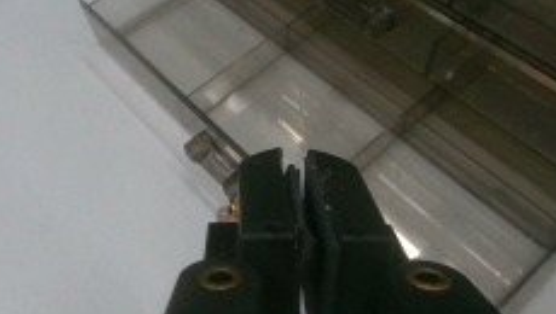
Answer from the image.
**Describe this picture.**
A black two-fingered gripper is held over a transparent plastic case with divided compartments on a white surface.

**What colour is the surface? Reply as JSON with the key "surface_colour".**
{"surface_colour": "white"}

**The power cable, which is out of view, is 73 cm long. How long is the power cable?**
The power cable is 73 cm long.

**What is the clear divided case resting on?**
The clear divided case is resting on a plain white surface.

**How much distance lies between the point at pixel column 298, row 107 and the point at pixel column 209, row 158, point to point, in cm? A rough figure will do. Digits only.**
5

